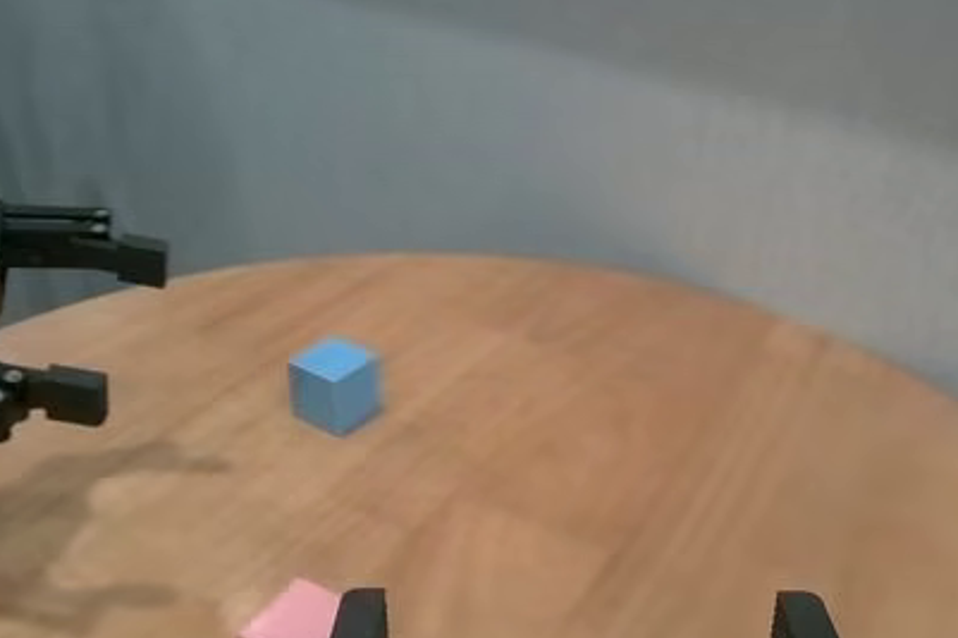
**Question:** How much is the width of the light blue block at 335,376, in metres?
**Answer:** Something like 0.042 m.

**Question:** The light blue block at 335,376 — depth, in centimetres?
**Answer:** About 42.5 cm.

